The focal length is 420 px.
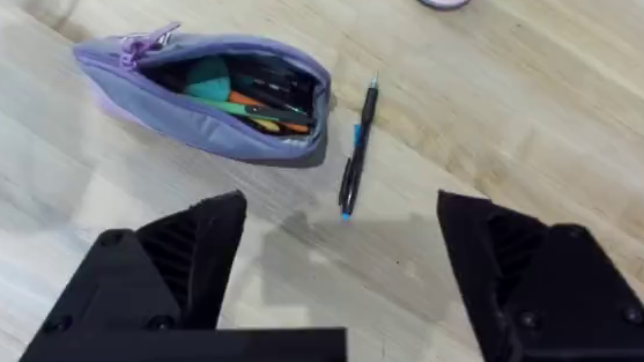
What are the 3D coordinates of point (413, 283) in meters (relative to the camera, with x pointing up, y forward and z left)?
(-0.099, 0.406, -0.088)

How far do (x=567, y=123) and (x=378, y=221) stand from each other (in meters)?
0.223

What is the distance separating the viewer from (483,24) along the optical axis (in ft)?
1.423

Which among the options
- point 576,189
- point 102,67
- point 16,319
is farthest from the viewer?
point 576,189

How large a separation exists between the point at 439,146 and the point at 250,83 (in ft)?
0.637

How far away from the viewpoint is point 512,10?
1.432ft

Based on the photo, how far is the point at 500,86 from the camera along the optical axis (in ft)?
1.404

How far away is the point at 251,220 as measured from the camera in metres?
0.406

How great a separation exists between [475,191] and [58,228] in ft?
1.303

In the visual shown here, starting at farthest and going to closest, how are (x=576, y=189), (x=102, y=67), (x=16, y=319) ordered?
(x=576, y=189) → (x=16, y=319) → (x=102, y=67)

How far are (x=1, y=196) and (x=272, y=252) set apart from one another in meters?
0.253

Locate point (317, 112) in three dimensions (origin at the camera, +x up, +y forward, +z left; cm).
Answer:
(6.1, 37.9, 0.4)

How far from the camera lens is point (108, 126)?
41.0 centimetres

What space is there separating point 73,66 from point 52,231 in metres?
0.158

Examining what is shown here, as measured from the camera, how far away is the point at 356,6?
1.413 ft

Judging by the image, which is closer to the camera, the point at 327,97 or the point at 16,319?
the point at 327,97

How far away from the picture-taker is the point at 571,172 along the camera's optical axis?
0.421 m

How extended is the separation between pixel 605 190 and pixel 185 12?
1.514ft

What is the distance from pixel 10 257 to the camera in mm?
396

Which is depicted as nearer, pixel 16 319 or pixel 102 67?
pixel 102 67

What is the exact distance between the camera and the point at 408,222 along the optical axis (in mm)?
411

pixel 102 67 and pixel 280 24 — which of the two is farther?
pixel 280 24

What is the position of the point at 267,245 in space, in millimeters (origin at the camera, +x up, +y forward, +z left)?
(-61, 405, 51)
